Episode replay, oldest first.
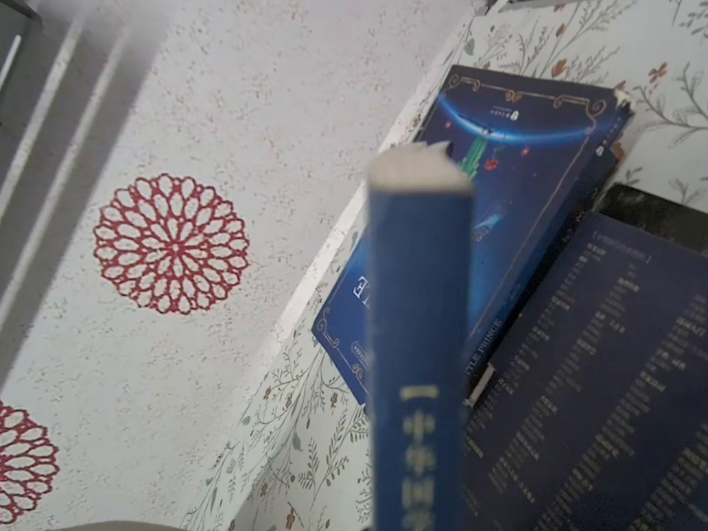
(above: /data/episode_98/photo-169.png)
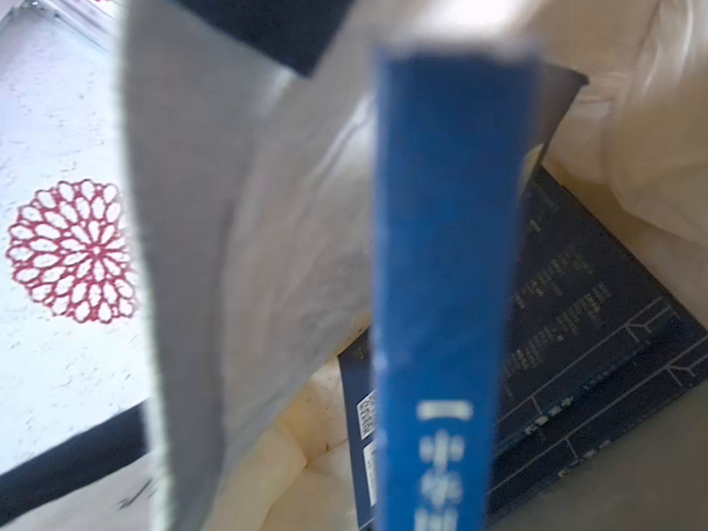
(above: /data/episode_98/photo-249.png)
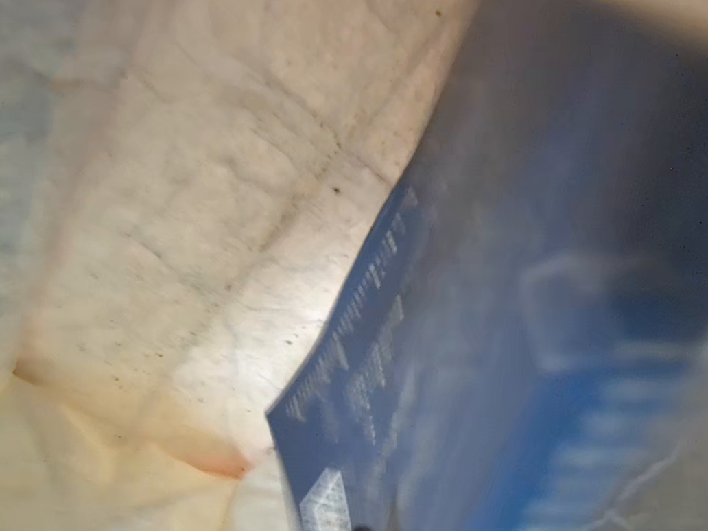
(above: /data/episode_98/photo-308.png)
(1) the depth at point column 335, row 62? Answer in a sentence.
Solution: Point column 335, row 62 lies at roughly 13.8 centimeters from the camera.
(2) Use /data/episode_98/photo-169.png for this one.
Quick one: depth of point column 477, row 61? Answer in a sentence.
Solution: The distance from the camera to point column 477, row 61 is 48.7 centimeters.
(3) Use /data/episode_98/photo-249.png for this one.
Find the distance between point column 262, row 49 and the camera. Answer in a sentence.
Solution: The range from the camera to point column 262, row 49 is 6.2 centimeters.
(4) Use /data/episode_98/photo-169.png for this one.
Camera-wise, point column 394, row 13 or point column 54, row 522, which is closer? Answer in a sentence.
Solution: Of point column 54, row 522 and point column 394, row 13, the one nearer the lens is point column 394, row 13.
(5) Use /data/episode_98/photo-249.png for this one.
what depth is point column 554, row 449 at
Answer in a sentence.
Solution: Point column 554, row 449 is at a depth of 17.8 centimeters.
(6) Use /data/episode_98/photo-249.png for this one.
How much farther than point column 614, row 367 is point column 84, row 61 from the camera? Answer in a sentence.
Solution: Relative to point column 614, row 367, point column 84, row 61 is further back by 47.7 centimeters.
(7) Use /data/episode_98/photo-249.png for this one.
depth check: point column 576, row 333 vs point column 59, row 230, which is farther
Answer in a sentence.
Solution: Of point column 576, row 333 and point column 59, row 230, the one farther from the camera is point column 59, row 230.
